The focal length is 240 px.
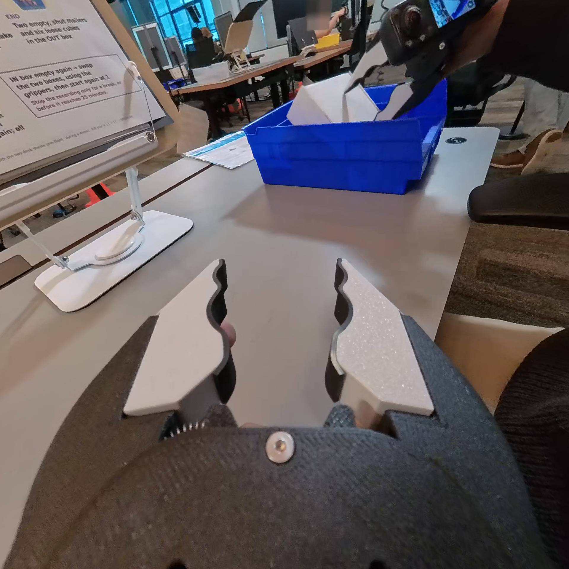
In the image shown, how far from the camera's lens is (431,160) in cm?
42.4

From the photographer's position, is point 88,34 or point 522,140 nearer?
point 88,34

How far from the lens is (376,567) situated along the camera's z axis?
39 millimetres

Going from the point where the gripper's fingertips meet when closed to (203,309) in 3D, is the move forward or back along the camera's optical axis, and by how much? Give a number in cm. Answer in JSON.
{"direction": "back", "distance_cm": 5.9}

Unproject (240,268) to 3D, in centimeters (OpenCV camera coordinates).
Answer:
(-5.8, -2.1, 31.3)

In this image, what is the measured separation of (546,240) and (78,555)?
1791 mm

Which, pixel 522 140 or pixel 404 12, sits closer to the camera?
pixel 404 12

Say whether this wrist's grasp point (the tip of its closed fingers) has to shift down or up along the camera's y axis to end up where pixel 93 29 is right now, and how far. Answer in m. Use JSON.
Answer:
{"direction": "up", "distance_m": 0.280}

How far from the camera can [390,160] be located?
0.334m

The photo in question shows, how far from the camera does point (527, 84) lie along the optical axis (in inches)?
62.42

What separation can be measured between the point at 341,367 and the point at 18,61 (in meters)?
0.405

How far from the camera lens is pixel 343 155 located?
36.2 centimetres

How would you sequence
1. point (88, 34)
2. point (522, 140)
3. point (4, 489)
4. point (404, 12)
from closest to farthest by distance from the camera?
point (4, 489)
point (404, 12)
point (88, 34)
point (522, 140)

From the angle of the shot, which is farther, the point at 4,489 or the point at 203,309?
the point at 4,489

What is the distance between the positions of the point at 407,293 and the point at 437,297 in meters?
0.026

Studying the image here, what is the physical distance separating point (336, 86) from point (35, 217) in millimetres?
3852

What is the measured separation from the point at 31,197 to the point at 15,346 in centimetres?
18.5

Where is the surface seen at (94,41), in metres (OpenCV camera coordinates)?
(-0.220, -0.281, 0.276)

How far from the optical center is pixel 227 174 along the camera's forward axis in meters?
0.561

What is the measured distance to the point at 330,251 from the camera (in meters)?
0.304

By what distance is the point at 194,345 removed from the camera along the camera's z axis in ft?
0.257

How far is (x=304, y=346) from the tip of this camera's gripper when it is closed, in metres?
0.099

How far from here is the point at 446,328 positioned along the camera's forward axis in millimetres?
290

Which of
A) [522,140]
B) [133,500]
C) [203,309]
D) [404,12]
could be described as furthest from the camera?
[522,140]

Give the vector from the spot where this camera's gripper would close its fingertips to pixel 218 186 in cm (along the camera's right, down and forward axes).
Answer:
(-14.5, -20.0, 37.1)

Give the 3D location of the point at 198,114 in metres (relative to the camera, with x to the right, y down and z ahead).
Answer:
(-0.844, -1.672, 2.349)

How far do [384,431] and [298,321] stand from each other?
0.175 m
